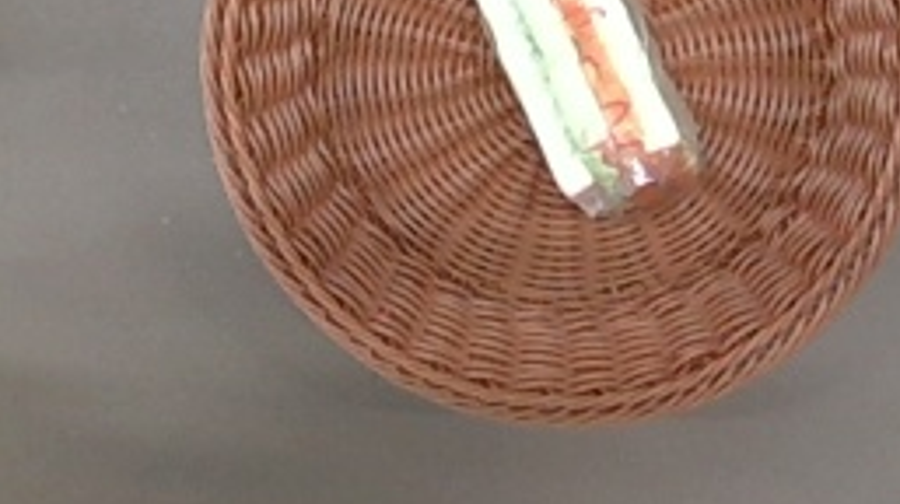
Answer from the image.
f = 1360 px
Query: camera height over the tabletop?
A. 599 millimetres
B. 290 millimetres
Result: A.
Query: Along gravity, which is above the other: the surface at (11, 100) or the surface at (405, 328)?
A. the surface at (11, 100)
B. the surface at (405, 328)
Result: B.
